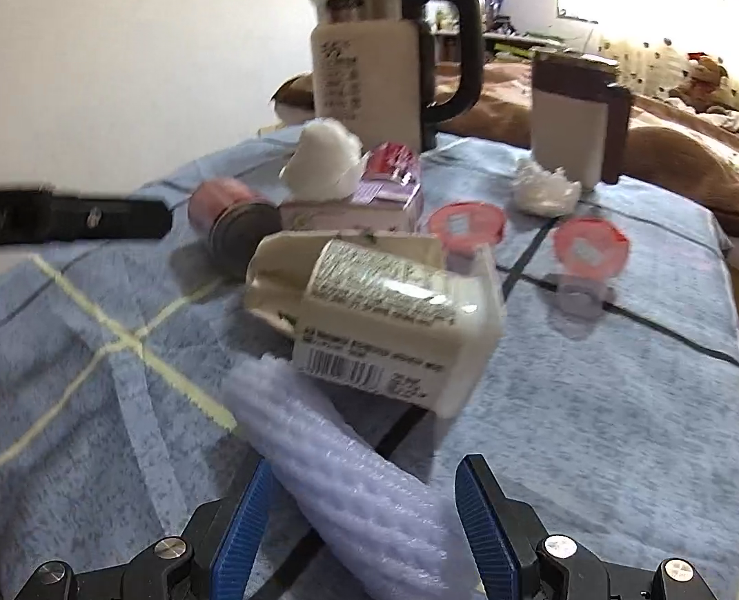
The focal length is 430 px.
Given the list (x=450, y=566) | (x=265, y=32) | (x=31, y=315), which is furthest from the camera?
(x=265, y=32)

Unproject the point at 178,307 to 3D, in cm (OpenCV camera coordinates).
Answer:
(-11.3, 0.2, 23.5)

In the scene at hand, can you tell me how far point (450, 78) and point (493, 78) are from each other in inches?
15.25

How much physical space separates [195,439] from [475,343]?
0.116m

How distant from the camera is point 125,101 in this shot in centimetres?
110.8

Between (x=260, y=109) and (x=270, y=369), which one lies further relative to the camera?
(x=260, y=109)

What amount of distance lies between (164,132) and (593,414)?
1.516m

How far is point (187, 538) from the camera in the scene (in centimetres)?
7.4

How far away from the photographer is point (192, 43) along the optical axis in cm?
120.3

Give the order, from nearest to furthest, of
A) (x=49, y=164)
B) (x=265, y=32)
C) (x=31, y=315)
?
(x=31, y=315) → (x=49, y=164) → (x=265, y=32)

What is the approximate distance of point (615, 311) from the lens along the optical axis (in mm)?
213

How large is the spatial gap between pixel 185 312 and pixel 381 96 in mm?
313

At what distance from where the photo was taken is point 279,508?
0.131 meters

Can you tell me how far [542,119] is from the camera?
1.168 ft

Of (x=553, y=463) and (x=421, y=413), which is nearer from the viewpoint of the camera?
(x=553, y=463)

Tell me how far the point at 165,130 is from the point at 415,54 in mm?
1202

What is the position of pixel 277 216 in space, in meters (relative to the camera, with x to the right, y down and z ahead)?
(-0.055, -0.051, 0.248)

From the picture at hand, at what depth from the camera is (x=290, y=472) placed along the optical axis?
0.118 m

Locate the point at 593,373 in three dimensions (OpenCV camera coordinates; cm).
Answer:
(10.5, 3.1, 17.7)

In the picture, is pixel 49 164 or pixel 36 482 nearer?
pixel 36 482

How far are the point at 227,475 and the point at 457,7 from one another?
44.6 centimetres

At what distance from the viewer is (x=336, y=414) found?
0.139 meters

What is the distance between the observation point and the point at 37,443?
0.151 m
